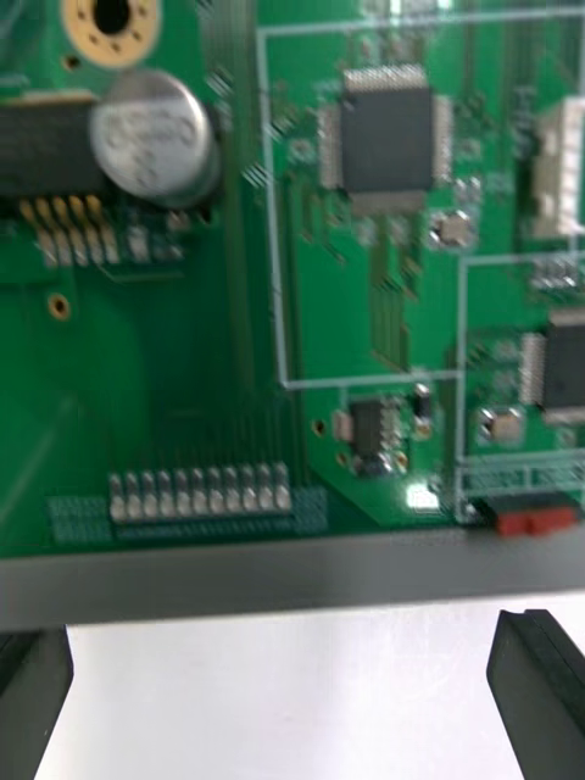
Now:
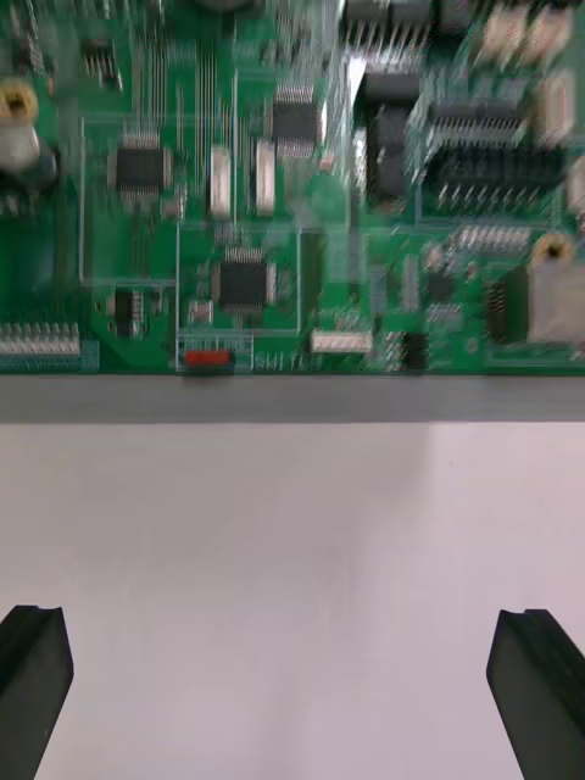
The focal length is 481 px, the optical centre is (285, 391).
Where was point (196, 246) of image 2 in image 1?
[497, 303]
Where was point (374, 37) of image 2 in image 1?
out of view
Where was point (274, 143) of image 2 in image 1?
out of view
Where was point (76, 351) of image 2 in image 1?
[286, 508]
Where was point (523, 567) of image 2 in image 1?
out of view
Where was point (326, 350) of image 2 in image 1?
out of view
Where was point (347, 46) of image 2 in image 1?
out of view
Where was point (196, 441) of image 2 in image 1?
hidden
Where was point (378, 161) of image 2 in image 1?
out of view
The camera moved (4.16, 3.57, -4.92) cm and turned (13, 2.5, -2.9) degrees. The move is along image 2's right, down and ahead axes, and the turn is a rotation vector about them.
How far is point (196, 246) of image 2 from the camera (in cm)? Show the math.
Same point in image 1: (497, 303)
Lens distortion: small
Corrected for the turn = (497, 303) rotated by (-13, -2.5, 2.9) degrees = (471, 424)
Disparity in x = 471 - 196 = 275 px
Pixels from centre = 471 - 285 = 186 px
Depth = (focal length × move right - pixels from centre × move ahead) / disparity = (481 × 4.16 - 186 × (-4.92)) / 275 = (2000.96 - (-915.12)) / 275 = 2916.08 / 275 = 10.6 cm
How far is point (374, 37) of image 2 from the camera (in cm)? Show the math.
Same point in image 1: out of view, so can't triangulate
Depth ≈ 10.7 cm
